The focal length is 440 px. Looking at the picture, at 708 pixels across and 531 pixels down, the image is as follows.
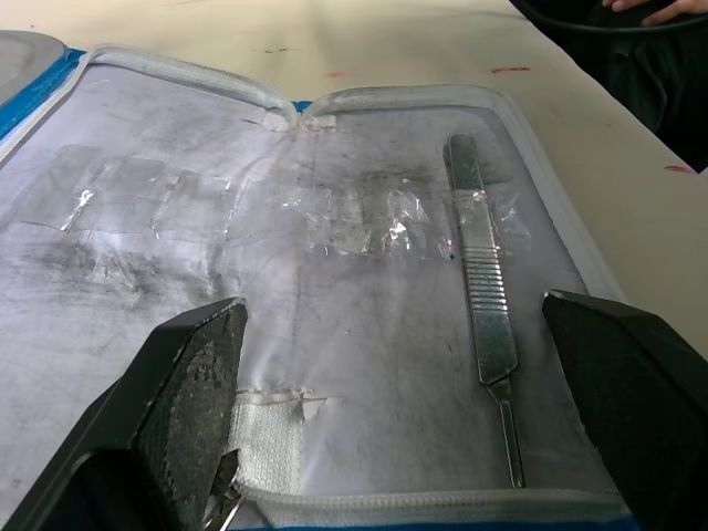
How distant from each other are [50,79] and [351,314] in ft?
0.487

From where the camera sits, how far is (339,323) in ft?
0.332

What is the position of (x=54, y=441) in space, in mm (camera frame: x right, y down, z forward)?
(-54, 32, 77)

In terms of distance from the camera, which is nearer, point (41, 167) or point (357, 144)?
point (41, 167)

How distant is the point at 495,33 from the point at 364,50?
0.278 ft

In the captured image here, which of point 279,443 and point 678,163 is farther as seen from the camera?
point 678,163

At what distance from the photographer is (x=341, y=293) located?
0.107 meters

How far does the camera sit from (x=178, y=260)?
0.110 meters

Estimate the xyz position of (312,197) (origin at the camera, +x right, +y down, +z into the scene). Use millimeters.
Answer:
(-13, -20, 133)

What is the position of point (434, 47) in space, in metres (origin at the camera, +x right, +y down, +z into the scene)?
(0.045, -0.125, 0.248)

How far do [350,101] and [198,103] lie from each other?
0.194 feet

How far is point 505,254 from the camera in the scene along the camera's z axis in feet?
0.384

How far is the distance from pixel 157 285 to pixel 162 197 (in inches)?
1.30

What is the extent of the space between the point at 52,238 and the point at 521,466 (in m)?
0.118

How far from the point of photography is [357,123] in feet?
0.551

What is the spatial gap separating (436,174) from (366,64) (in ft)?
0.378

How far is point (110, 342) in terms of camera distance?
0.092 m

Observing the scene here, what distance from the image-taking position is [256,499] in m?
0.075

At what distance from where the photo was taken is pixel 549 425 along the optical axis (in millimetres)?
85

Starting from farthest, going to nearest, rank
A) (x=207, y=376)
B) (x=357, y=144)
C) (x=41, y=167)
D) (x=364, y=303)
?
(x=357, y=144)
(x=41, y=167)
(x=364, y=303)
(x=207, y=376)

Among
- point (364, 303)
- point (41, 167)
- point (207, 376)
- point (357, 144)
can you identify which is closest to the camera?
point (207, 376)

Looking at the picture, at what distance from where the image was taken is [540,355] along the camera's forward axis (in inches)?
3.77

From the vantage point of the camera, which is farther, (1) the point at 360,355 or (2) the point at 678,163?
(2) the point at 678,163
